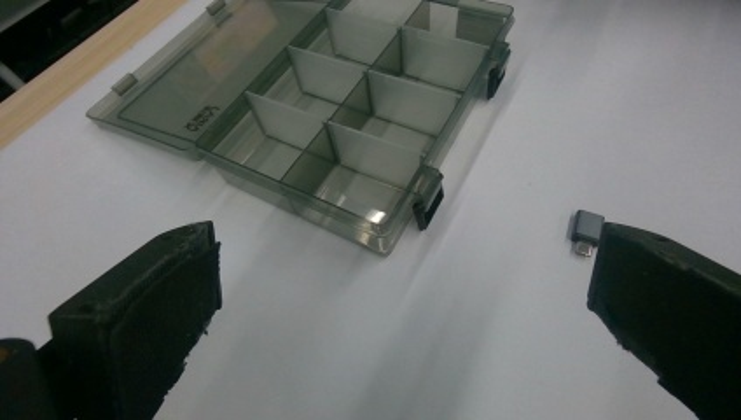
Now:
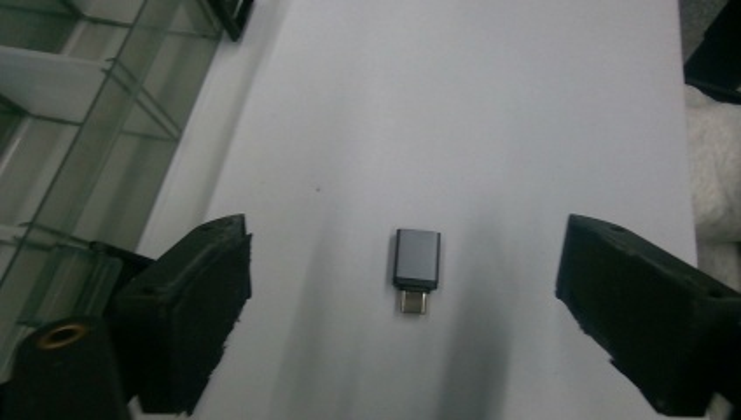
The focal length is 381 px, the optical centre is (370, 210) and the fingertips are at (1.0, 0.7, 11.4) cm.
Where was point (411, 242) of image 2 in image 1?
[586, 218]
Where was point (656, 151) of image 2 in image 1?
out of view
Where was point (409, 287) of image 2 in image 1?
[583, 240]
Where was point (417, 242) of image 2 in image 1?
[590, 218]
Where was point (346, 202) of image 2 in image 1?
[546, 192]
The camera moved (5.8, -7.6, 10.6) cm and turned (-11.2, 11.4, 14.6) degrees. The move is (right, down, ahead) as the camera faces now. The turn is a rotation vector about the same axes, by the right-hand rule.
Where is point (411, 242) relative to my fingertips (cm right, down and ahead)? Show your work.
Same point in image 1: (586, 218)
Lens distortion: small
Without the rotation = (586, 218) rotated by (11.2, -11.4, -14.6) degrees = (486, 103)
Parallax in y = 103 − 242 = -139 px
Pixels from centre = 103 − 210 = -107 px
Depth = (focal length × move down − pixels from centre × move ahead) ÷ parallax = (381 × (-7.6) − (-107) × 10.6) ÷ (-139) = (-2895.6 − (-1134.2)) ÷ (-139) = -1761.4 ÷ (-139) = 12.7 cm
Right of the camera = (x − centre x) × depth ÷ focal length = (411 − 370) × 12.7 ÷ 381 = 1.4 cm
Down from the camera = (y − centre y) × depth ÷ focal length = (242 − 210) × 12.7 ÷ 381 = 1.1 cm
Offset = (right, down, depth) − fingertips = (1.4, 1.1, 12.7) − (1.0, 0.7, 11.4) = (0.4, 0.4, 1.3) cm
Would closing now pinch that exact spot? maybe
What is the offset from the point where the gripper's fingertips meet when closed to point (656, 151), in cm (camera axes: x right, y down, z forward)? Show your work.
Same point in image 1: out of view, so can't triangulate
Depth by eye ≈ 14.2 cm
Right of the camera = (x − centre x) × depth ÷ focal length = (656 − 370) × 14.2 ÷ 381 = 10.7 cm
Down from the camera = (y − centre y) × depth ÷ focal length = (151 − 210) × 14.2 ÷ 381 = -2.2 cm
Offset = (right, down, depth) − fingertips = (10.7, -2.2, 14.2) − (1.0, 0.7, 11.4) = (9.7, -2.9, 2.8) cm
Would closing now pinch that exact spot? no
